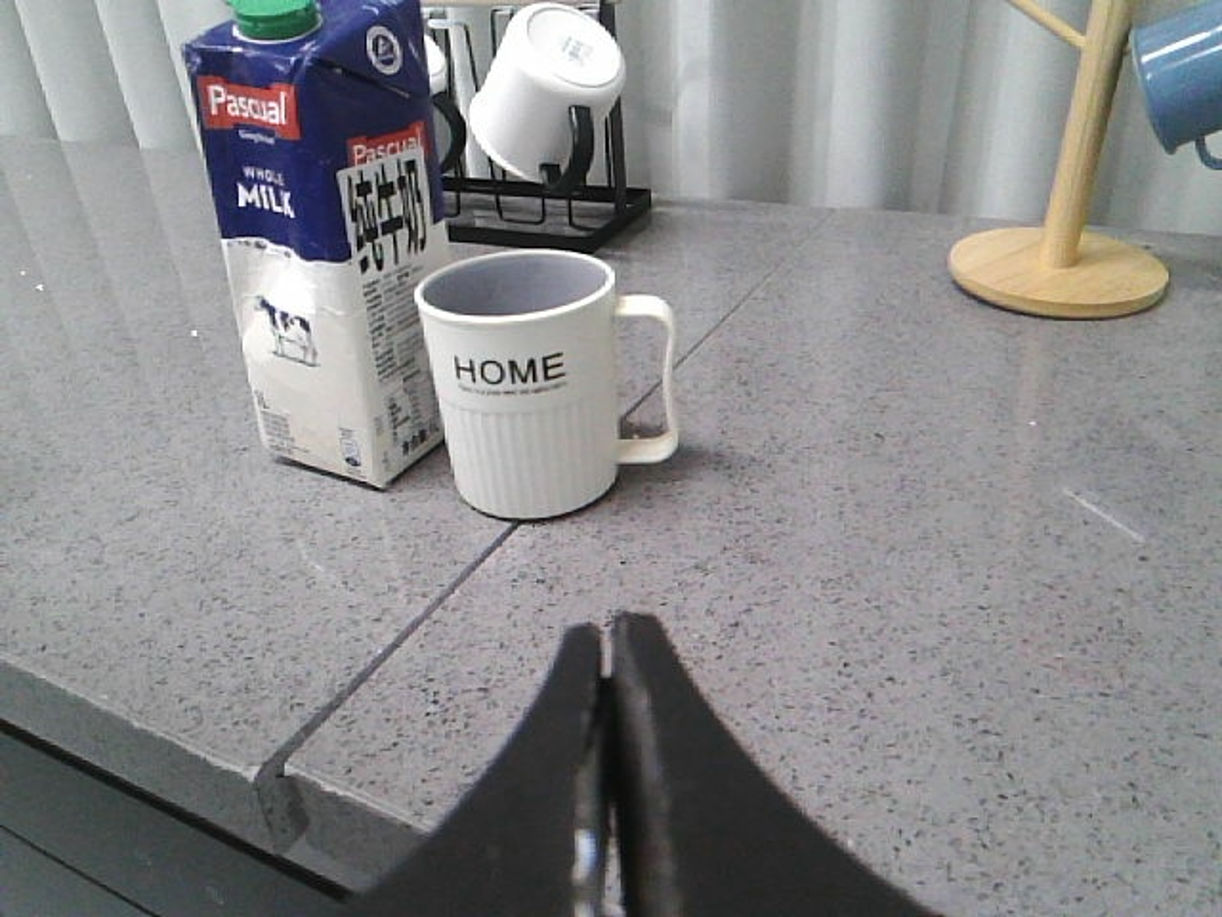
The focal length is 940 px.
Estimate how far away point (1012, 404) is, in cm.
46.9
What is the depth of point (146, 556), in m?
0.399
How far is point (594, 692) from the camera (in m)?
0.093
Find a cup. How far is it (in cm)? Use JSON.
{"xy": [520, 323], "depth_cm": 35.6}
